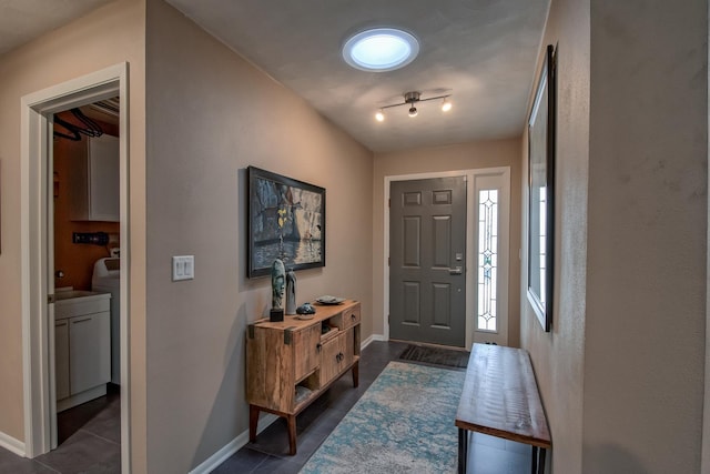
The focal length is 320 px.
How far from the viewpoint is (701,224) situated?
28.0 inches

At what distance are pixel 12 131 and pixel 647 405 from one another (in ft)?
10.3

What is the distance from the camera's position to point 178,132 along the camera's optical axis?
1575 mm

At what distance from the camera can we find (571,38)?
1036 mm

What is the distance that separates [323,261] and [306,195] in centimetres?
63

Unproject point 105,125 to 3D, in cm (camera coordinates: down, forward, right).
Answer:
(-103, 295, -231)

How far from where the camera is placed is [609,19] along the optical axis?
78 centimetres

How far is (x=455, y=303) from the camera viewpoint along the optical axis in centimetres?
374

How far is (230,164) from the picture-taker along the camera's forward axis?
1.90 metres

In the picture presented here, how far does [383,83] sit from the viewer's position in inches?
89.9

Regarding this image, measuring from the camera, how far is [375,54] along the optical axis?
1.99m

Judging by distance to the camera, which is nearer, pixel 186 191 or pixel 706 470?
pixel 706 470

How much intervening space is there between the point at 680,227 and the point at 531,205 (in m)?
1.32

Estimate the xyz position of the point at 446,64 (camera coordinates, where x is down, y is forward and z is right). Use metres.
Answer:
(-1.10, 2.02, 0.58)

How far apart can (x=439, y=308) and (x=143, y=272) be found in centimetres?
318

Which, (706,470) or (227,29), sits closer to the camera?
(706,470)

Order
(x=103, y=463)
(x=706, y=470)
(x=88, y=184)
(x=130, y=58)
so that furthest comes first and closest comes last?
(x=88, y=184)
(x=103, y=463)
(x=130, y=58)
(x=706, y=470)

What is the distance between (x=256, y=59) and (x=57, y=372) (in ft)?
8.41

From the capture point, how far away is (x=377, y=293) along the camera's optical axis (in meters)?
4.09

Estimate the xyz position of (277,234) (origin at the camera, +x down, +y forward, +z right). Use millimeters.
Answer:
(-16, 2271, -552)

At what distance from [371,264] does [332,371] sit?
75.0 inches

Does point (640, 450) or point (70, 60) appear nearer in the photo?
point (640, 450)

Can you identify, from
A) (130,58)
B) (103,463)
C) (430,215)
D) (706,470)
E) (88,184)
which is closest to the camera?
(706,470)
